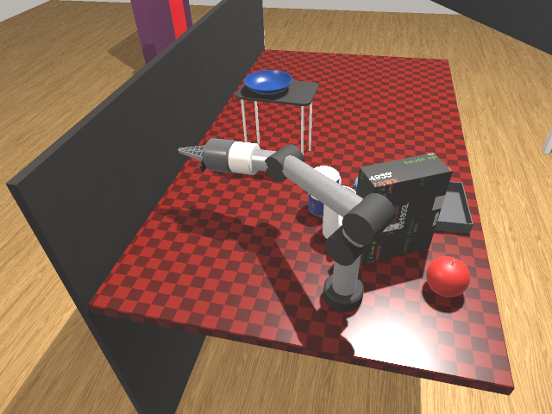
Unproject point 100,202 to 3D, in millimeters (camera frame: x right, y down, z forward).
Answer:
(-365, -10, 860)

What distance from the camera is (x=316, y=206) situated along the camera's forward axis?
1.026 metres

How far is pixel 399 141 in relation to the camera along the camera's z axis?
51.36 inches

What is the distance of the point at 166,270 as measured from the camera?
927 mm

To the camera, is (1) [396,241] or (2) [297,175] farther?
(1) [396,241]

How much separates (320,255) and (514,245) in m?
1.456

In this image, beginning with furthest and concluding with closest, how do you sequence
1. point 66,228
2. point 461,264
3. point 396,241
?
point 396,241 > point 461,264 > point 66,228

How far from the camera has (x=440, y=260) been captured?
2.729 feet

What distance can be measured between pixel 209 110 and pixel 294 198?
19.18 inches

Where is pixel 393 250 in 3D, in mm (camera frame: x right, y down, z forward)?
(262, 97, 920)

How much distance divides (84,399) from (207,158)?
108.6 centimetres

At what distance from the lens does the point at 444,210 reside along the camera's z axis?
1048mm

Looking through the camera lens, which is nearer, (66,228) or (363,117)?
(66,228)

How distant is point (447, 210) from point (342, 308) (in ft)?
1.396

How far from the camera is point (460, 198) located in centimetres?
107.9

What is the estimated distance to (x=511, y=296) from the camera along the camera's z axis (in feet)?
5.739

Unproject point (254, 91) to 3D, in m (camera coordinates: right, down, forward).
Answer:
(-0.055, -0.301, 1.080)

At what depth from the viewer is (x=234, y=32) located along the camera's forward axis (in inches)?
59.66

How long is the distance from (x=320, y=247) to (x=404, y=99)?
823 mm

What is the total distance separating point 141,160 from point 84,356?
1002 mm

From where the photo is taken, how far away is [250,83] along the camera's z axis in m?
1.122

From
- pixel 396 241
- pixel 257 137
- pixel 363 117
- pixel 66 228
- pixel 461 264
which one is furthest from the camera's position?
pixel 363 117

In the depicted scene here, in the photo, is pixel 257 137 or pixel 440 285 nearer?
pixel 440 285
